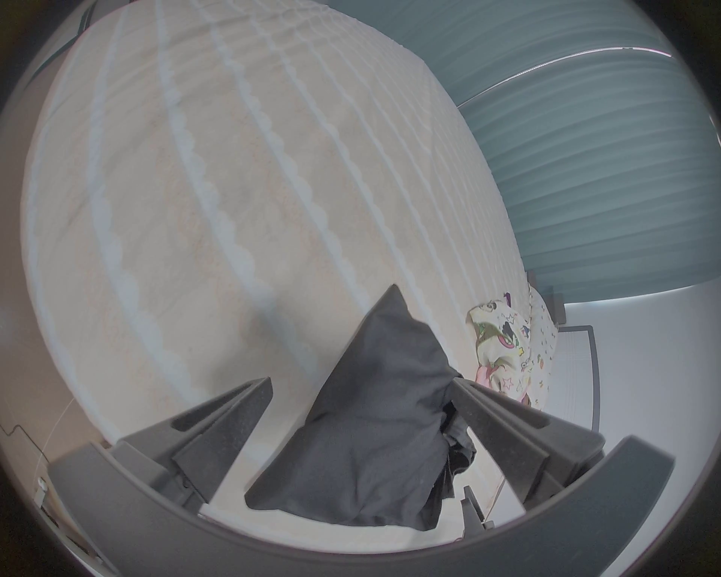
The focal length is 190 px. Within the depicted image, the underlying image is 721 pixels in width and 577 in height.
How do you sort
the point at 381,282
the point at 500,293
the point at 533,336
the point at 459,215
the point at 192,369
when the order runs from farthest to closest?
the point at 533,336
the point at 500,293
the point at 459,215
the point at 381,282
the point at 192,369

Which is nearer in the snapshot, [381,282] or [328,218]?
[328,218]

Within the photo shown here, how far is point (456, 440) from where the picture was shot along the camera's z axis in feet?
0.67

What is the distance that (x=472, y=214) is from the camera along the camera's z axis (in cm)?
43.5

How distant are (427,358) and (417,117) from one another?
0.49 metres

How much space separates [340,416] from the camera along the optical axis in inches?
5.35

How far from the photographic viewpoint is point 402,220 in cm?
24.2

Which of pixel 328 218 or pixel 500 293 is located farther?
pixel 500 293

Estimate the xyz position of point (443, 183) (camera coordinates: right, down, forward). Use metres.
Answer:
(0.172, -0.214, 0.348)

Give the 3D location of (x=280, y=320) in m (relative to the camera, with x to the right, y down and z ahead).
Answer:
(-0.058, 0.024, 0.137)

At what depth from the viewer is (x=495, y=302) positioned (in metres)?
0.35

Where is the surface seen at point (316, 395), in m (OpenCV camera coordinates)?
(-0.034, 0.088, 0.146)

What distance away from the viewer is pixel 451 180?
1.250ft

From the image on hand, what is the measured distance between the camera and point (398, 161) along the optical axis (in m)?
0.26

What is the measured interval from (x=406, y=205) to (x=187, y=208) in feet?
0.81

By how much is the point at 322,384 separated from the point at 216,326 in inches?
3.66

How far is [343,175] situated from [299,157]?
5.1 cm

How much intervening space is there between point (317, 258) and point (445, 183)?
0.35 metres

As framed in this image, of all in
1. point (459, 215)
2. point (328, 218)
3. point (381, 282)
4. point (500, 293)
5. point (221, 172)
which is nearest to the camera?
point (221, 172)

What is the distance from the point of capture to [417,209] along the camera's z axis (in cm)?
27.0

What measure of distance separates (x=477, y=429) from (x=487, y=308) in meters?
0.34

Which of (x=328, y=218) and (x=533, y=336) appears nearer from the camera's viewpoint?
(x=328, y=218)

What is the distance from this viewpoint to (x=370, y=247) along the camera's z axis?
0.20m
